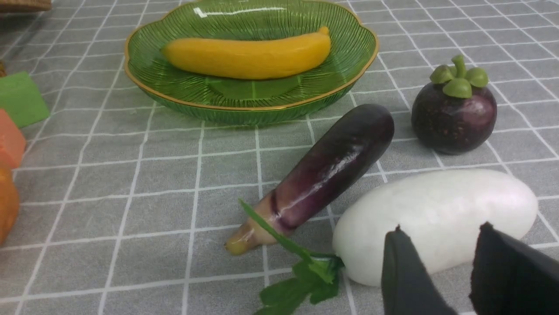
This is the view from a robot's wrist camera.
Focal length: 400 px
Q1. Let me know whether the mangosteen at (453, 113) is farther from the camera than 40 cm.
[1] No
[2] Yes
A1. 1

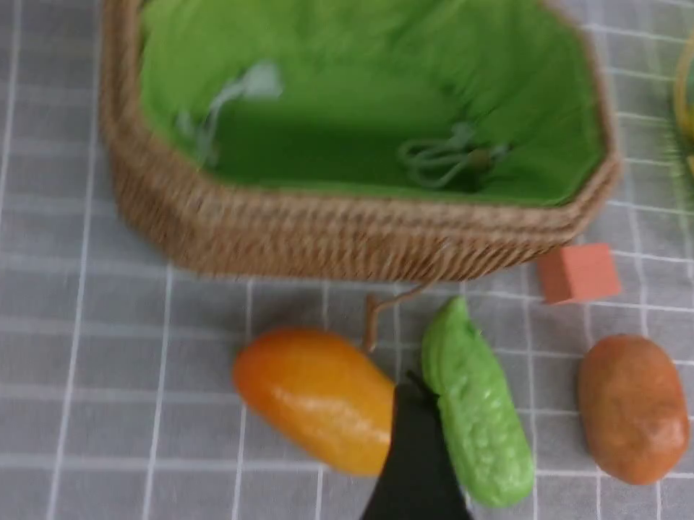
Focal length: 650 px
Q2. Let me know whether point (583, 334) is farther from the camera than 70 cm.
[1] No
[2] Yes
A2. 1

